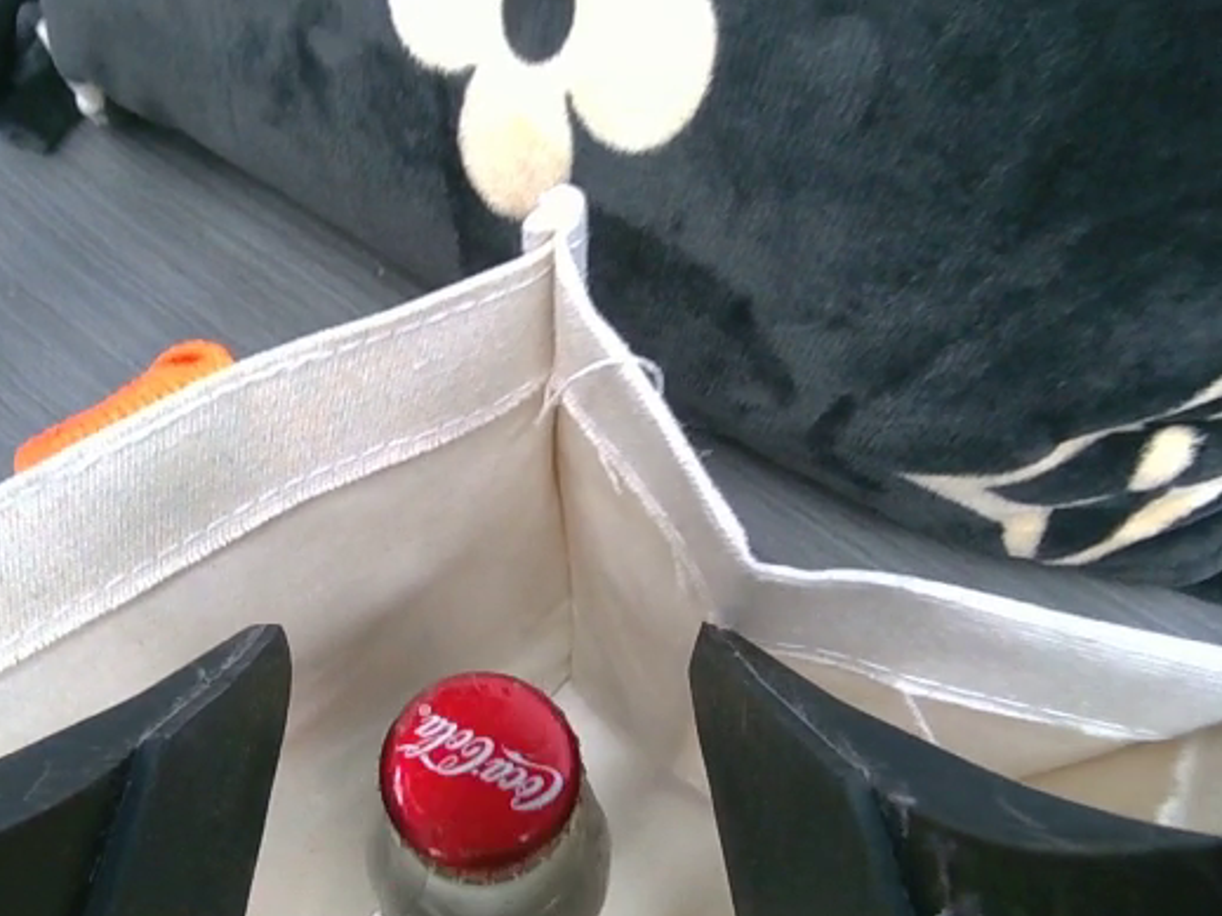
The span of the red cap @ column 479, row 773 from edge to edge is 26 millimeters.
Measured from the camera, the bottle @ column 490, row 855 is 116 millimeters away.
Looking through the camera, the red cap @ column 479, row 773 is about 119 millimeters away.
